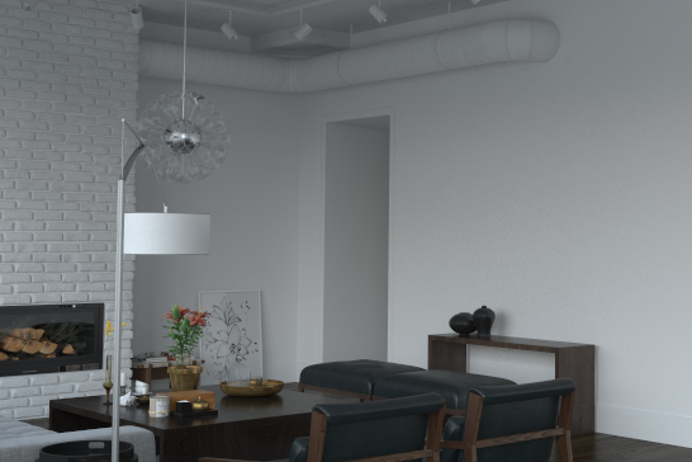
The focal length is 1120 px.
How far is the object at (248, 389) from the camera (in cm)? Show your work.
Opposite edges: (220, 390), (283, 385)
Physical span ≈ 38.3 cm
Span in the image = √((283 - 220)² + (390 - 385)²) = 63 px
Depth = focal length × physical span / span in the image = 1120 × 38.3 / 63 = 680.9 cm
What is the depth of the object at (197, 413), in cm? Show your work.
Opposite edges: (172, 415), (218, 413)
Physical span ≈ 24.4 cm
Span in the image = √((218 - 172)² + (415 - 413)²) = 46 px
Depth = focal length × physical span / span in the image = 1120 × 24.4 / 46 = 594.1 cm
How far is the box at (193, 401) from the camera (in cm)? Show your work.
Opposite edges: (169, 403), (215, 400)
Physical span ≈ 25.3 cm
Span in the image = √((215 - 169)² + (403 - 400)²) = 46 px
Depth = focal length × physical span / span in the image = 1120 × 25.3 / 46 = 616.0 cm
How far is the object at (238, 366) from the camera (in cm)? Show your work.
Opposite edges: (237, 344), (236, 386)
Physical span ≈ 25.4 cm
Span in the image = √((237 - 236)² + (386 - 344)²) = 42 px
Depth = focal length × physical span / span in the image = 1120 × 25.4 / 42 = 677.3 cm
